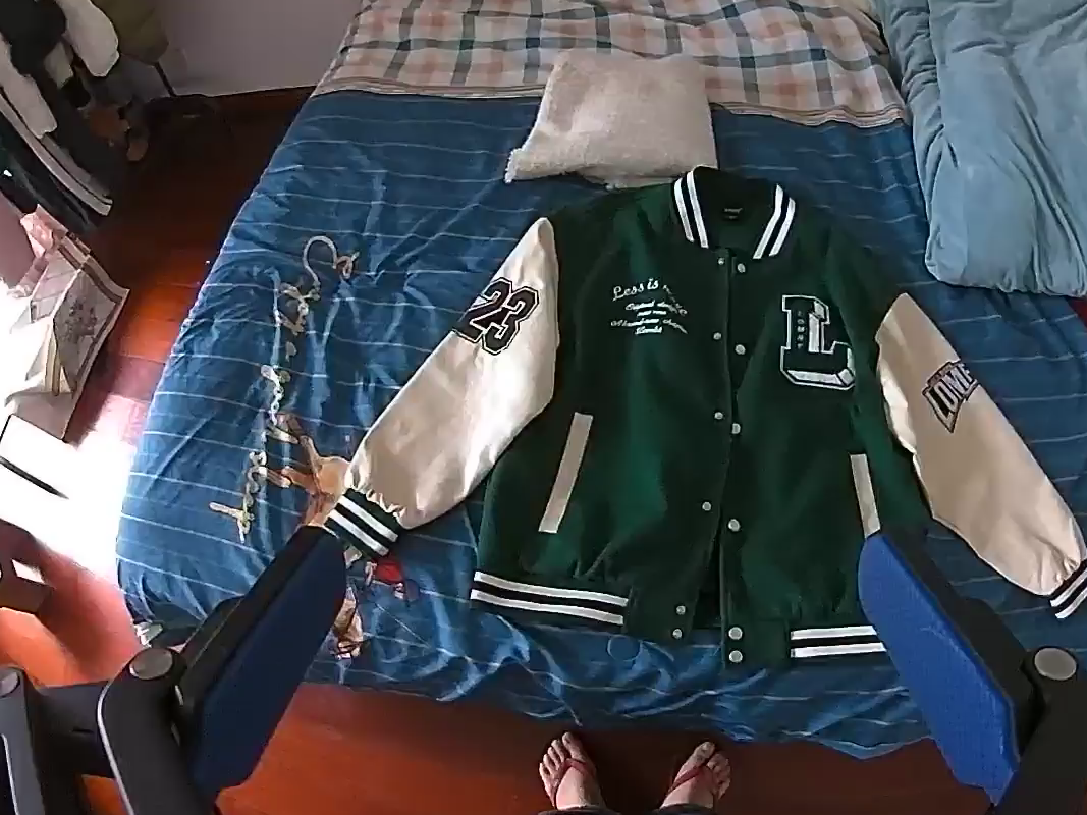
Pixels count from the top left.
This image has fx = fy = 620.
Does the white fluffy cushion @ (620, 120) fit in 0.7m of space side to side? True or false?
True
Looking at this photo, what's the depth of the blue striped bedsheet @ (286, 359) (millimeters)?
Looks like 972mm.
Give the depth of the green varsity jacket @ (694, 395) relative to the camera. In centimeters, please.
The depth is 90.6cm.
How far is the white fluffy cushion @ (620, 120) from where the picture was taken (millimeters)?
That's 1095mm.
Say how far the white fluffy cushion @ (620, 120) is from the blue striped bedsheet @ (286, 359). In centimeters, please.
73.2cm
